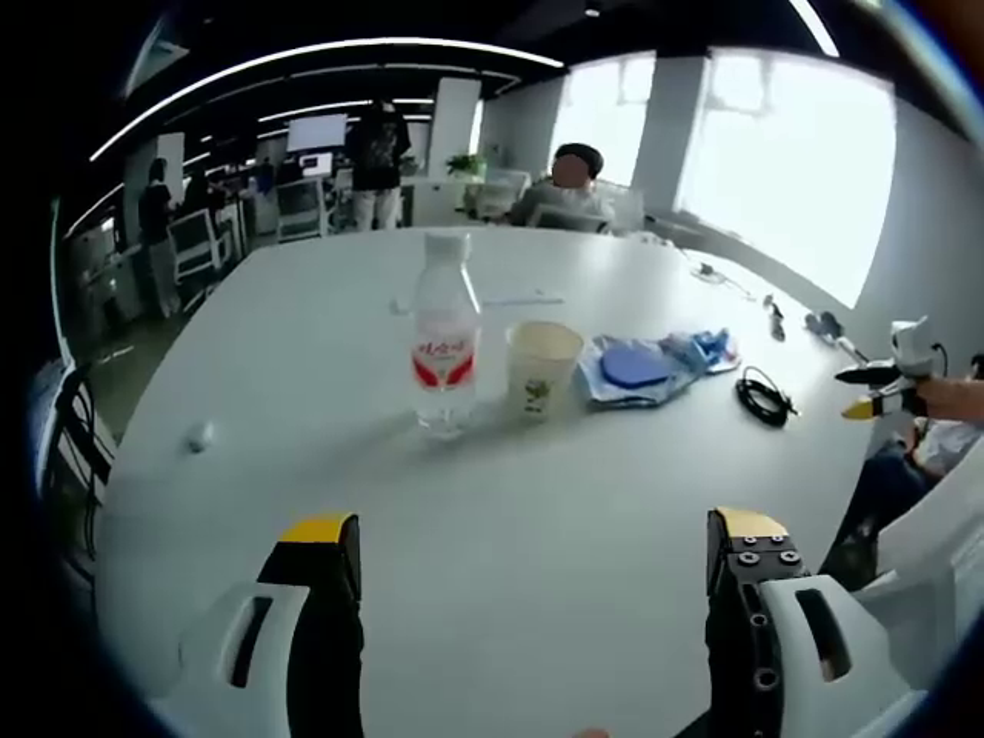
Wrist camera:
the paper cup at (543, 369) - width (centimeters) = 6
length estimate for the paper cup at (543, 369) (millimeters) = 94
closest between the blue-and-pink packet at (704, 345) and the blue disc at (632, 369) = blue disc
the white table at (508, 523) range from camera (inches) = 9
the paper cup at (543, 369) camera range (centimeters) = 28
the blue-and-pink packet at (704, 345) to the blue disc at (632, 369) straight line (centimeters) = 17
